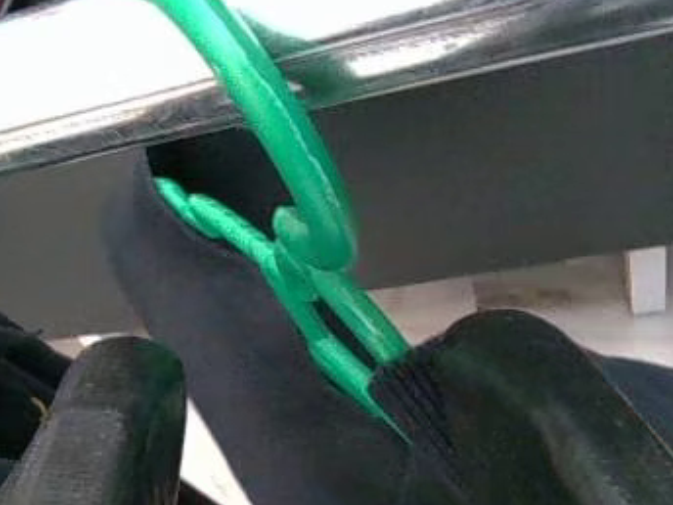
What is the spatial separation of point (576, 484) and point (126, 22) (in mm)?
83

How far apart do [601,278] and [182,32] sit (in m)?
1.030

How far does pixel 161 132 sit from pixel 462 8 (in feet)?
0.157

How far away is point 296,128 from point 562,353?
4.5 centimetres

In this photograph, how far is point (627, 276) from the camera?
0.956 metres

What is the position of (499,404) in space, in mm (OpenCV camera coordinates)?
(16, 15, 80)

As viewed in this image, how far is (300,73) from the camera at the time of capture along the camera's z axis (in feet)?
0.349

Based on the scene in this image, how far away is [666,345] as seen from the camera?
97.2cm

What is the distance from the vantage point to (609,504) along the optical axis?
0.063m

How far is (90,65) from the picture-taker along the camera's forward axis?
0.113 metres

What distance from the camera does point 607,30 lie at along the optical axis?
10.4cm

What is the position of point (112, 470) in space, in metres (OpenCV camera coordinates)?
(-0.019, 0.018, 0.064)

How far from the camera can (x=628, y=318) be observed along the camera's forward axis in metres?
1.010

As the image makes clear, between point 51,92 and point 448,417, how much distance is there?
0.244ft

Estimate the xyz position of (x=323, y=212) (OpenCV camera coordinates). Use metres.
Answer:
(-0.002, -0.005, 0.110)

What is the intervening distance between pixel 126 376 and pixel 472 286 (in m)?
1.056

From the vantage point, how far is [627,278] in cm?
96.0

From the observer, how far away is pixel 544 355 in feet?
0.270
